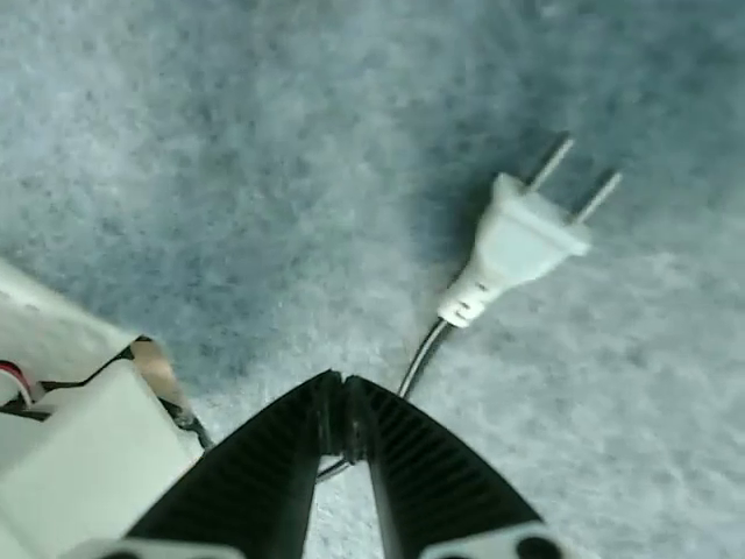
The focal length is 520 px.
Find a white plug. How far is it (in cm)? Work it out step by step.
Location: (526, 235)
Edge pixels: (482, 217), (567, 255)
Apparent size = sqrt((567 - 482)^2 + (255 - 217)^2) = 93 px
Physical size ≈ 2.2 cm
Depth = focal length * physical size / apparent size = 520 * 2.2 / 93 = 12.3 cm
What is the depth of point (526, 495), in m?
0.17
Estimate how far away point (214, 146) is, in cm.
13.5
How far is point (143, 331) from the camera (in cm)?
17.2
